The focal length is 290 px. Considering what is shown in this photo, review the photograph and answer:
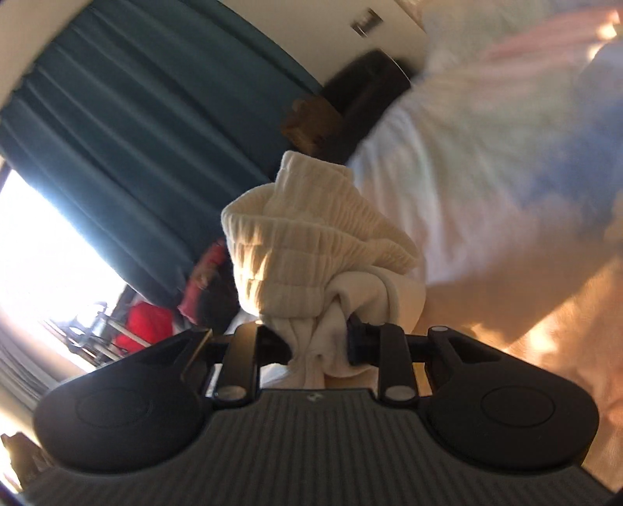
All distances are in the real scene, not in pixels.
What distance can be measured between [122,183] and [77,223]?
352 millimetres

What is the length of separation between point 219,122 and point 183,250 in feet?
2.306

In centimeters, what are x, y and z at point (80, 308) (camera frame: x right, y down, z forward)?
(-106.0, 29.7, 95.4)

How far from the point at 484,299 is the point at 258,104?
5.101 ft

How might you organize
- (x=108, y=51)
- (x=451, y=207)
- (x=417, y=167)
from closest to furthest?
(x=451, y=207), (x=417, y=167), (x=108, y=51)

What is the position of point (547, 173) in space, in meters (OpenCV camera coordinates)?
(0.249, -0.074, 0.234)

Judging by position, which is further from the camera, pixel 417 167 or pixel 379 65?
pixel 379 65

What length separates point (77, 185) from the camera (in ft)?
3.692

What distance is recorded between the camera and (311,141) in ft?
4.371

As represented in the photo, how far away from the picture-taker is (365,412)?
2.03 inches

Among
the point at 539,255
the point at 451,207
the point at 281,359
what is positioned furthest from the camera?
the point at 451,207

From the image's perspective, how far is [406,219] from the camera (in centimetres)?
39.3

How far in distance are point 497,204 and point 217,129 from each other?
57.29 inches

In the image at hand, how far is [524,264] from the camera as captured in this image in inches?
8.55

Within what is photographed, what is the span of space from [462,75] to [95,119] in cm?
165.2

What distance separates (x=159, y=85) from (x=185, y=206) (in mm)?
702

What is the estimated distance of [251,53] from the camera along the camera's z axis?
1400 millimetres

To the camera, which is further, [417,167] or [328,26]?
[328,26]

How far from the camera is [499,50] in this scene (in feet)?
1.295

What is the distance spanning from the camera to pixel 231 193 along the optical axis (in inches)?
58.20

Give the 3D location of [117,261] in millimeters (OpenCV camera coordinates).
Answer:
(-1051, 100, 1267)

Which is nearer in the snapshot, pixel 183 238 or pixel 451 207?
pixel 451 207

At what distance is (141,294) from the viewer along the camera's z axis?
4.299ft
